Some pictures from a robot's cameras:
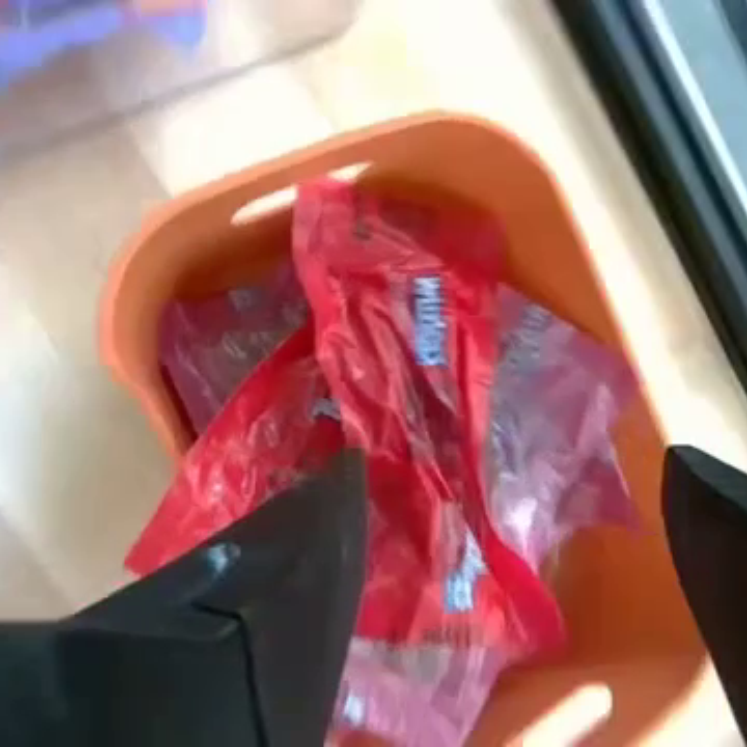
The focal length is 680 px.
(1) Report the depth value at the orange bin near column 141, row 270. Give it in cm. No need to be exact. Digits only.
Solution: 13
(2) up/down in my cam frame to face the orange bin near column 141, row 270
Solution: up
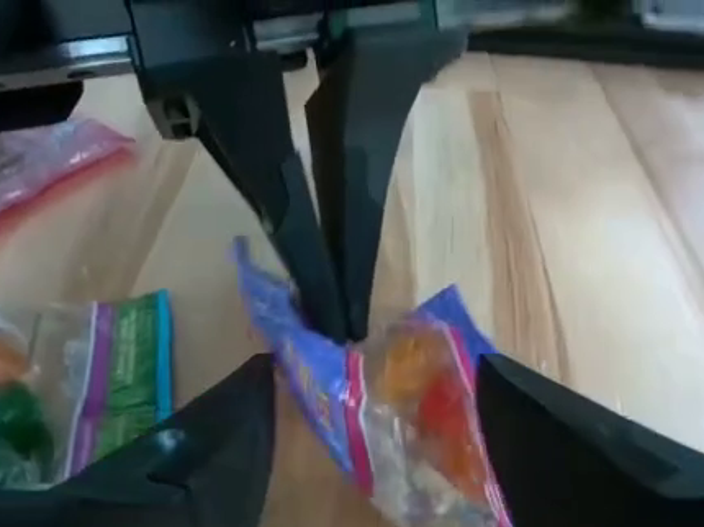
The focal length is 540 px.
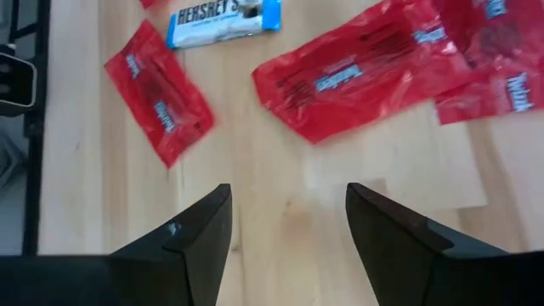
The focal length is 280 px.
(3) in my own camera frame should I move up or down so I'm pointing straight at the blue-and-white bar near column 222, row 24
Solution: up
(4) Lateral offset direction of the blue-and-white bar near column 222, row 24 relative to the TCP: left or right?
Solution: left
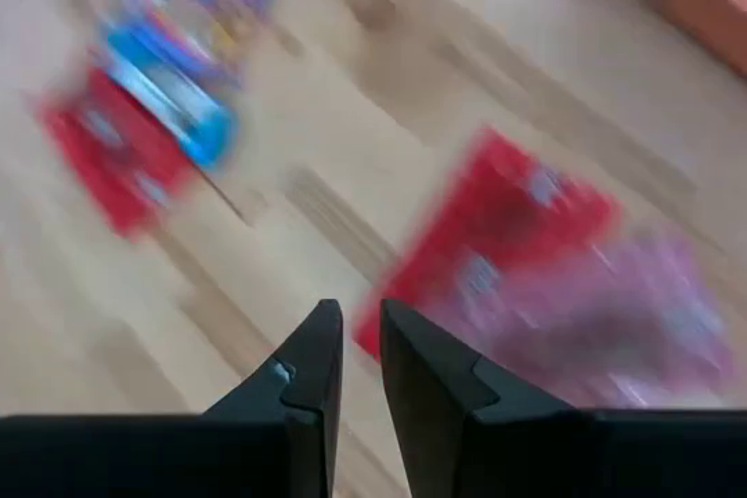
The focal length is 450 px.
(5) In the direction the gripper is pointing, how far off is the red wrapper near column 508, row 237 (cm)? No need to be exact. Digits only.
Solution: 8
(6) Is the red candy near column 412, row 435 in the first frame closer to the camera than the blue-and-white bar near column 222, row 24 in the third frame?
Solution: yes
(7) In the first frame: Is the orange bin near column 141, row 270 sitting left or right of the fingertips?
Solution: left
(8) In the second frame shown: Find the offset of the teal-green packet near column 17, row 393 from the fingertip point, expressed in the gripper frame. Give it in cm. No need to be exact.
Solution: left 9, down 1 and forward 1
